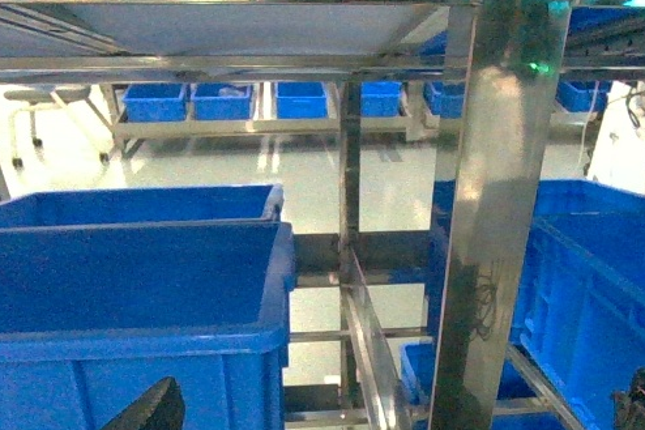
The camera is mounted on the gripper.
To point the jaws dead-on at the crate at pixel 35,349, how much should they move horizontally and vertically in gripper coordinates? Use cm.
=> 21.7 cm to the left; 14.2 cm down
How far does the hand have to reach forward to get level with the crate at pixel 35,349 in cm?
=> around 19.5 cm
